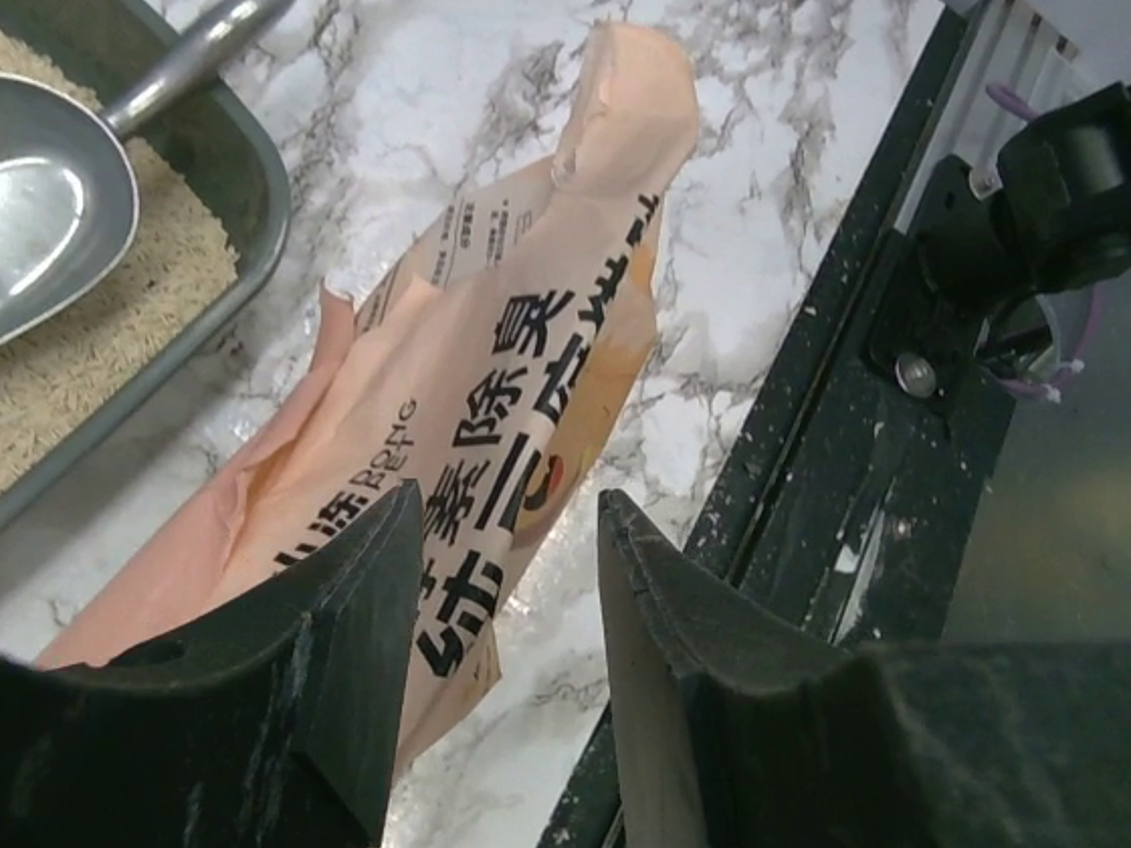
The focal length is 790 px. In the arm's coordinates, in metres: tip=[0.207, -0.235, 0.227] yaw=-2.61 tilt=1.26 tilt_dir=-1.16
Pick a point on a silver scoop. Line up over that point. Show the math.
Silver scoop: at (15, 186)
Where the gripper would land: (465, 540)
Offset right in the picture ≈ -0.151 m
Offset up in the picture ≈ 0.153 m
Picture right, in the arm's axes = (cos(yaw), sin(yaw)) = (cos(-2.61), sin(-2.61)) = (-0.862, -0.507)
Picture up, in the arm's axes = (-sin(yaw), cos(yaw)) = (0.507, -0.862)
Move = offset right · picture right + offset up · picture up = -0.151 · (-0.862, -0.507) + 0.153 · (0.507, -0.862) = (0.208, -0.055) m
Goal = tip + move = (0.207, -0.235) + (0.208, -0.055) = (0.415, -0.290) m
Length of the move = √(0.208² + (-0.055)²) = 0.215 m
Lined up already (within 0.02 m)? 0.215 ≥ 0.02, so no
